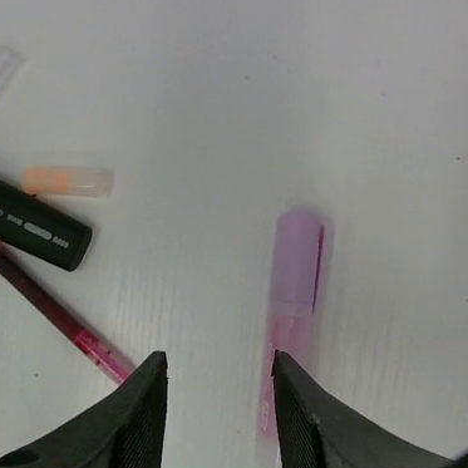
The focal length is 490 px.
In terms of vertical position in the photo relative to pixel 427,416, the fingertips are further up.
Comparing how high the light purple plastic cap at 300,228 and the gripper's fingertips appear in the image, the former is higher.
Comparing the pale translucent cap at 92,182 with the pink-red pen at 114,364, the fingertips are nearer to the pink-red pen.
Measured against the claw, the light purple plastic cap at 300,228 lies right.
